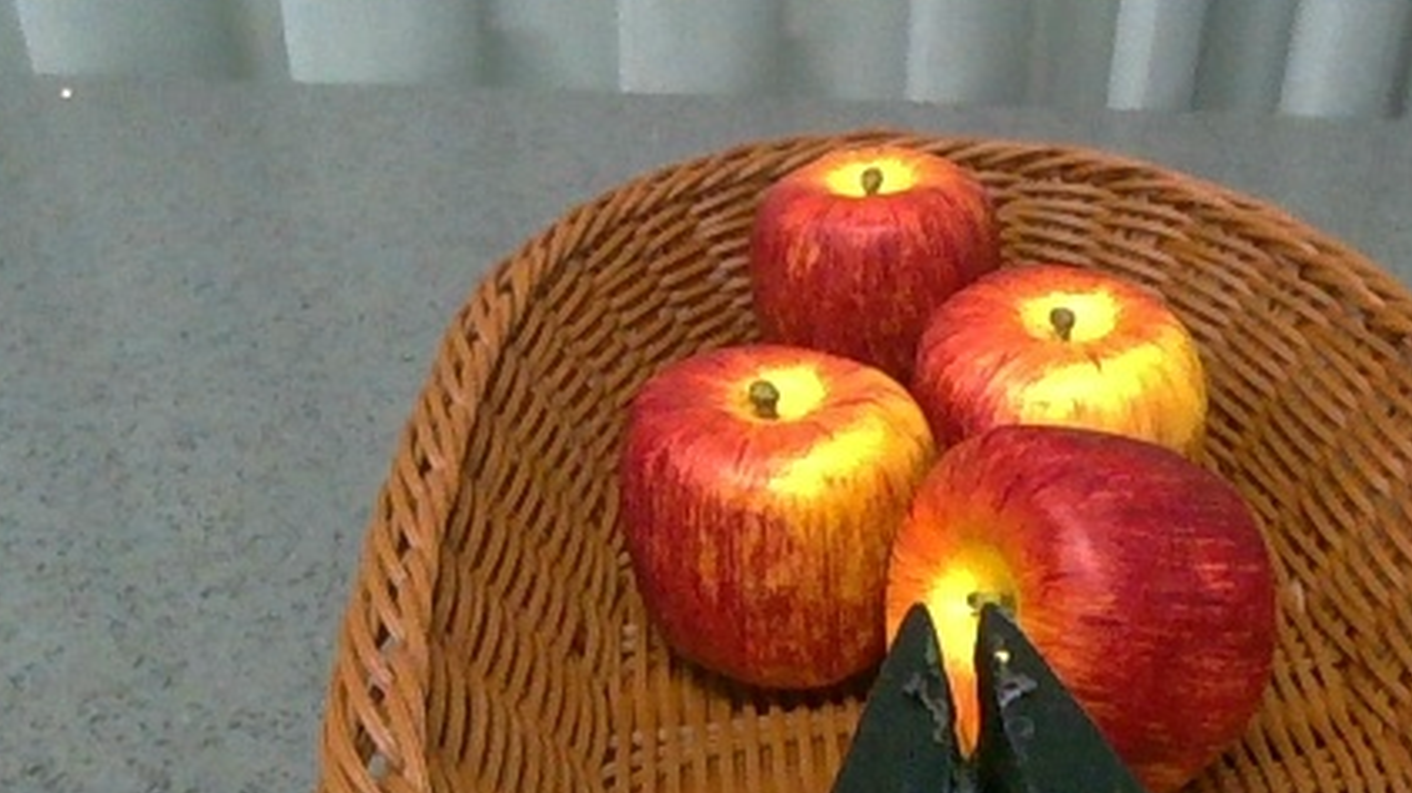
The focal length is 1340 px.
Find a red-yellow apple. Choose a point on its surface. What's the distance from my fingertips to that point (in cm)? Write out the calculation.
Where the fingertips would meet: pixel (922, 626), depth: about 10.2 cm
Red-yellow apple: pixel (1115, 543), depth: about 22.3 cm
Forward = object depth - fingertip depth = 22.3 - 10.2 = 12.1 cm
Right of the fingertips: about 4.3 cm
Down from the fingertips: about 1.2 cm
Distance = sqrt(forward^2 + right^2 + down^2) = sqrt(12.1^2 + 4.3^2 + 1.2^2) = 12.9 cm
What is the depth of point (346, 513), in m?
0.360
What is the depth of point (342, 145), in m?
0.587
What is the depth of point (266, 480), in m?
0.372
